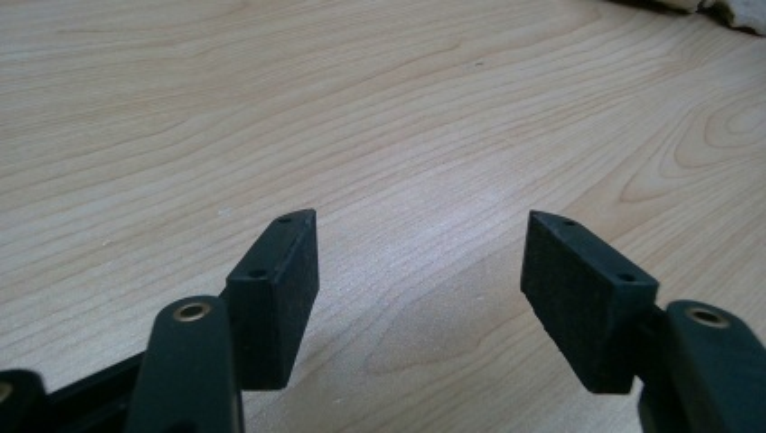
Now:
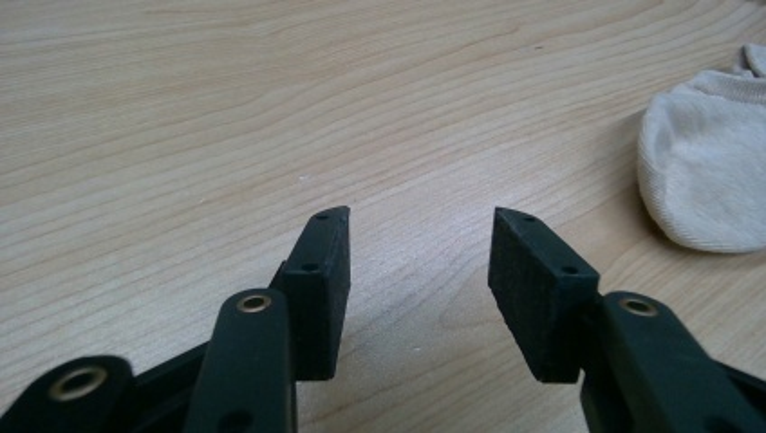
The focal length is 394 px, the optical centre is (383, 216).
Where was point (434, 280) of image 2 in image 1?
[360, 320]
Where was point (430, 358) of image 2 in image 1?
[352, 410]
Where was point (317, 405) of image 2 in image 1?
out of view
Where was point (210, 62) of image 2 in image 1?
[128, 86]
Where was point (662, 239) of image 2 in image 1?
hidden
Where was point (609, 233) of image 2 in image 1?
hidden
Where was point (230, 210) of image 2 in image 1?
[137, 251]
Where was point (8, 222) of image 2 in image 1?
out of view
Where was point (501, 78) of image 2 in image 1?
[440, 96]
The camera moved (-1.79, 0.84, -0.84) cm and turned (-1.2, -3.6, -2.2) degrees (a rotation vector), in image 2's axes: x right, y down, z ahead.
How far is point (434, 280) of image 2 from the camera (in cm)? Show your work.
Same point in image 1: (360, 320)
Lens distortion: small
With the camera's turn undone = (360, 320) rotated by (1.2, 3.6, 2.2) degrees = (381, 311)
Shift in x = 381 - 434 = -53 px
Pixels from centre = 381 - 383 = -2 px
Depth = (focal length × move right - pixels from centre × move ahead) / shift = (394 × (-1.79) - (-2) × (-0.84)) / (-53) = (-705.26 - 1.68) / (-53) = -706.94 / (-53) = 13.3 cm
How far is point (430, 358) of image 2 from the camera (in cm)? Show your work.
Same point in image 1: (352, 410)
Lens distortion: small
With the camera's turn undone = (352, 410) rotated by (1.2, 3.6, 2.2) degrees = (370, 398)
Shift in x = 370 - 430 = -60 px
Pixels from centre = 370 - 383 = -13 px
Depth = (focal length × move right - pixels from centre × move ahead) / shift = (394 × (-1.79) - (-13) × (-0.84)) / (-60) = (-705.26 - 10.92) / (-60) = -716.18 / (-60) = 11.9 cm
